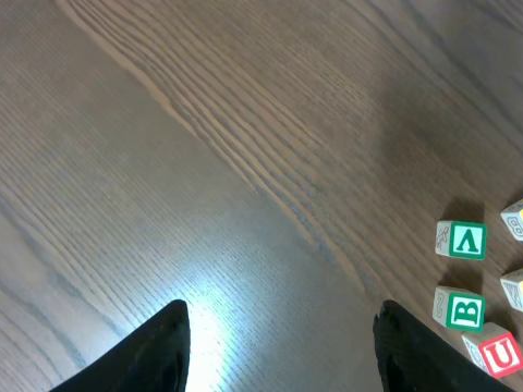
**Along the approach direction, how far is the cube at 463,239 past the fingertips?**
18.0 centimetres

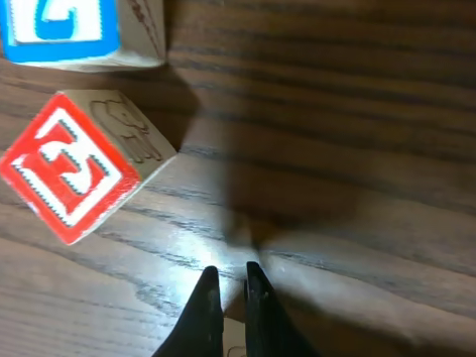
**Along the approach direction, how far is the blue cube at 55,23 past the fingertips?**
0.9 centimetres

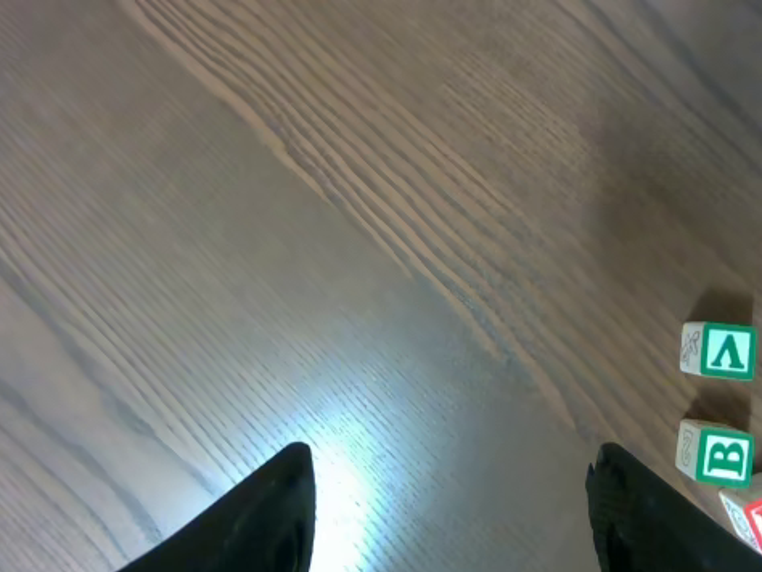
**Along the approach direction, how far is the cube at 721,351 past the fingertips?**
17.7 centimetres

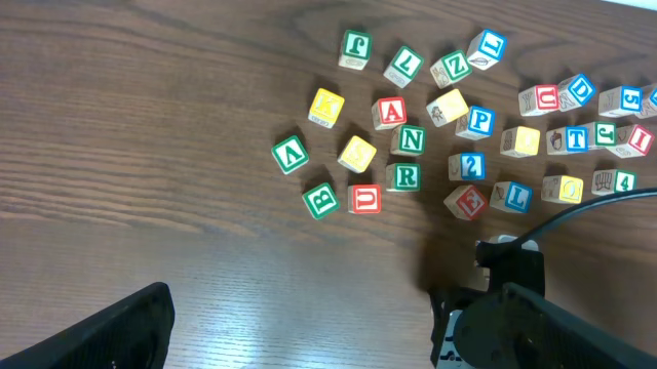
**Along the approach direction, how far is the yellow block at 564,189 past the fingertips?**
28.3 centimetres

